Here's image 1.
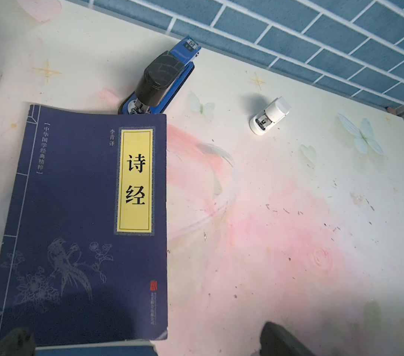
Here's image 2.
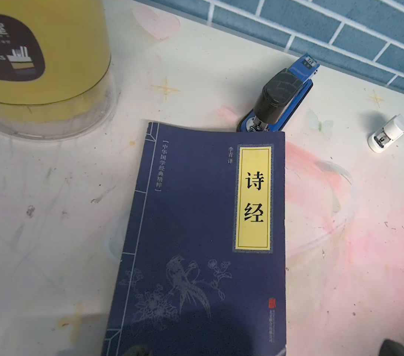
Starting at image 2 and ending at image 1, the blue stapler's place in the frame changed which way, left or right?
left
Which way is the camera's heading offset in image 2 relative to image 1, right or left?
left
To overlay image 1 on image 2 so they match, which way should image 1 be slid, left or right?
right
